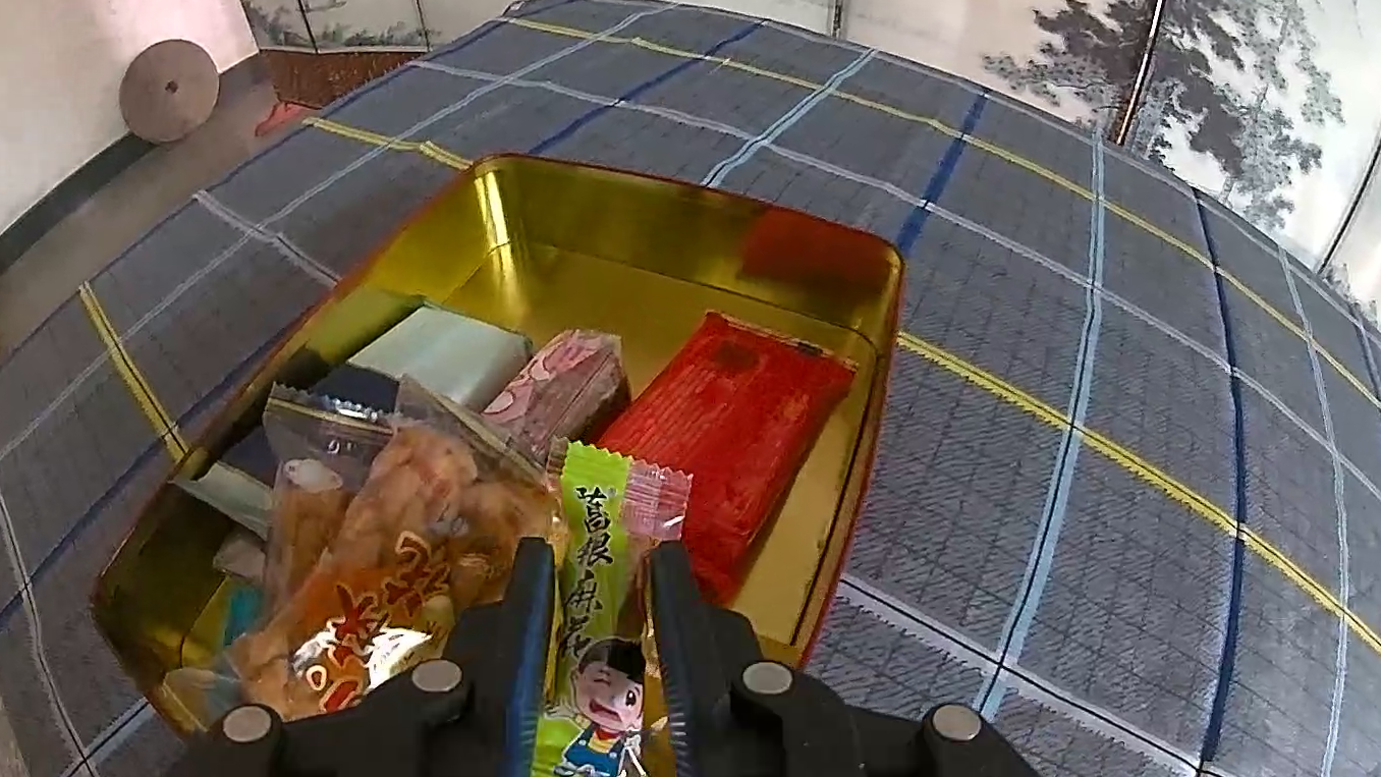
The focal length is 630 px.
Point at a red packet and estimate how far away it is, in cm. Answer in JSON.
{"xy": [737, 409], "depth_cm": 19.0}
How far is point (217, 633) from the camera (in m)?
0.170
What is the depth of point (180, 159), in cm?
197.1
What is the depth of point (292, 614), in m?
0.106
